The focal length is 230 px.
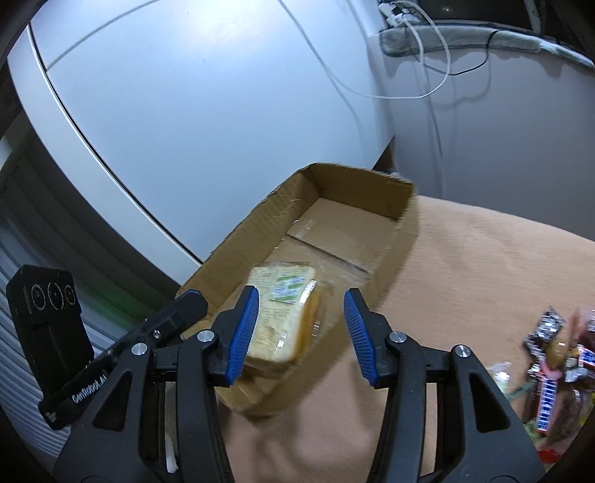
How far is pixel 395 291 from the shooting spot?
0.674ft

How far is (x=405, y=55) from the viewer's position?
1.288 feet

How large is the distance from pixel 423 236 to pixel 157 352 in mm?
253

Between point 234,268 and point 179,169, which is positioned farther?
point 234,268

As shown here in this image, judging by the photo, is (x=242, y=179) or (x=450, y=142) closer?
(x=242, y=179)

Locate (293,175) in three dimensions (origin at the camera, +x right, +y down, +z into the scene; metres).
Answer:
(-0.008, -0.081, 0.303)

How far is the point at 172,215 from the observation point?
245 millimetres

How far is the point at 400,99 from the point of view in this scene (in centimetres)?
51.4

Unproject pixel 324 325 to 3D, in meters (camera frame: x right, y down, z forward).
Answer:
(0.024, 0.088, 0.209)

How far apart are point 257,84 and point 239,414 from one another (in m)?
0.414

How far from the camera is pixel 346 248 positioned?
0.260m

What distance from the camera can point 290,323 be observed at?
0.189 meters

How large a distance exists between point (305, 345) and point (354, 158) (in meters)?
0.425

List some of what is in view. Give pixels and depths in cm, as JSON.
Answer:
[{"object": "tan blanket", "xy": [483, 268], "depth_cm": 17.1}]

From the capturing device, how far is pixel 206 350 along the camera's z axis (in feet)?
0.227

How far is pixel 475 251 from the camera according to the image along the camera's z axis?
18.5 cm

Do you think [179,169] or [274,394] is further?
[179,169]

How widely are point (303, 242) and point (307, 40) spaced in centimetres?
36.4
